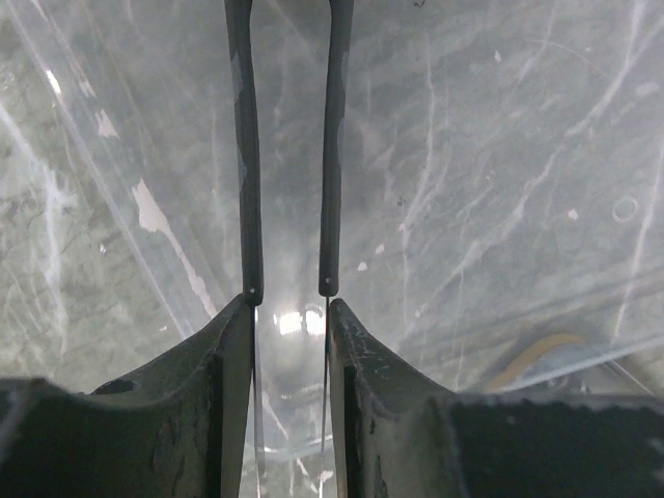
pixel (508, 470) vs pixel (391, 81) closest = Pixel (508, 470).
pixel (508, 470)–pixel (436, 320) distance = 18.2 cm.
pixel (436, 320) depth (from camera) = 20.9 cm.
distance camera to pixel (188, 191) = 17.9 cm.
